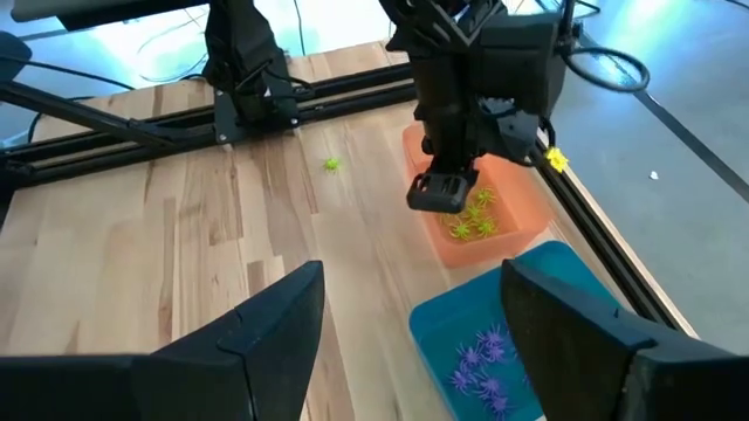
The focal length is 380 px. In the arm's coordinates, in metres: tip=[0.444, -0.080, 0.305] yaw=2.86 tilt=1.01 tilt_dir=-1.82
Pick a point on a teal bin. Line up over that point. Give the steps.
Teal bin: at (457, 322)
Where the gripper would land: below the image
Error right in the image: about 0.054 m
Error up in the image: about 0.102 m
Image right, in the arm's axes = (cos(yaw), sin(yaw)) = (cos(2.86), sin(2.86)) = (-0.961, 0.278)
Image up, in the arm's axes = (-sin(yaw), cos(yaw)) = (-0.278, -0.961)
Move = error right * image right + error up * image up = 0.054 * (-0.961, 0.278) + 0.102 * (-0.278, -0.961) = (-0.080, -0.083) m
New position = tip + move = (0.444, -0.080) + (-0.080, -0.083) = (0.364, -0.163) m
Distance to move = sqrt((-0.080)^2 + (-0.083)^2) = 0.115 m
Lined up before the move (within 0.02 m)? 0.115 >= 0.02, so no
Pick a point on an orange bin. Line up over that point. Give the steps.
Orange bin: at (516, 211)
Where the gripper would land: below the image
Error right in the image: about 0.146 m
Error up in the image: about 0.246 m
Image right, in the arm's axes = (cos(yaw), sin(yaw)) = (cos(2.86), sin(2.86)) = (-0.961, 0.278)
Image up, in the arm's axes = (-sin(yaw), cos(yaw)) = (-0.278, -0.961)
Move = error right * image right + error up * image up = 0.146 * (-0.961, 0.278) + 0.246 * (-0.278, -0.961) = (-0.209, -0.196) m
New position = tip + move = (0.444, -0.080) + (-0.209, -0.196) = (0.235, -0.276) m
Distance to move = sqrt((-0.209)^2 + (-0.196)^2) = 0.287 m
Lined up before the move (within 0.02 m)? 0.287 >= 0.02, so no
